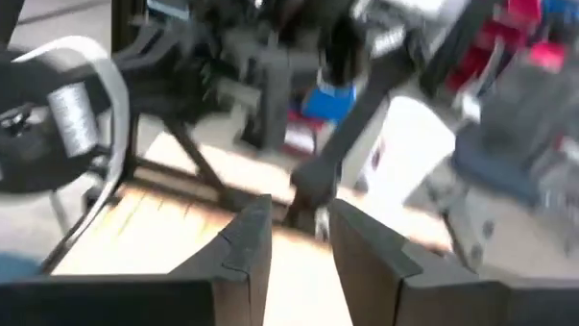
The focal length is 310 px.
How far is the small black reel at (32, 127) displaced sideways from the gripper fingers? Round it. 12 cm left
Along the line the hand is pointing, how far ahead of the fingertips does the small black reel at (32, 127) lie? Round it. 4 cm
